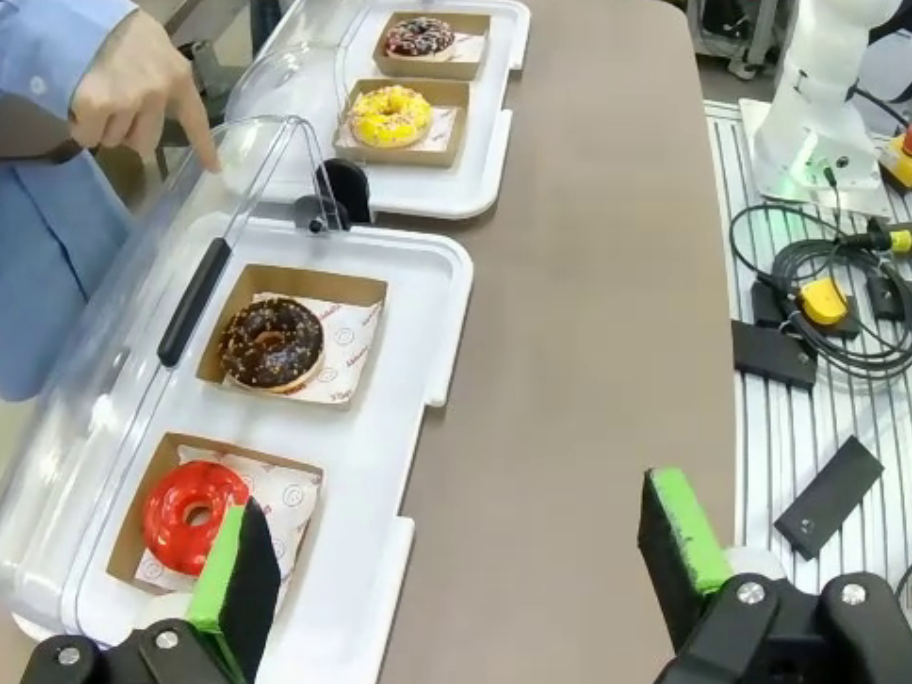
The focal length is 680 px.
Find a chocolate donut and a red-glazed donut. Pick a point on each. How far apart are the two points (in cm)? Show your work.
Chocolate donut: pixel (272, 343), depth ≈ 59.2 cm
Red-glazed donut: pixel (196, 485), depth ≈ 48.8 cm
Difference in the image plane ≈ 11.0 cm
Depth difference = 59.2 − 48.8 = 10.4 cm
Distance = √(difference in the image plane² + depth difference²) = √(11.0² + 10.4²) = 15.1 cm
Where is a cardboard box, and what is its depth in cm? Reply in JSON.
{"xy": [473, 27], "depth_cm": 95.7}
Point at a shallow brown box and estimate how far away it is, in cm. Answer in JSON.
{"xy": [129, 545], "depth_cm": 46.7}
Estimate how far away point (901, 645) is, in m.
0.07
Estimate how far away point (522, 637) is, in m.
0.45
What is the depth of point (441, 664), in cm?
44.2
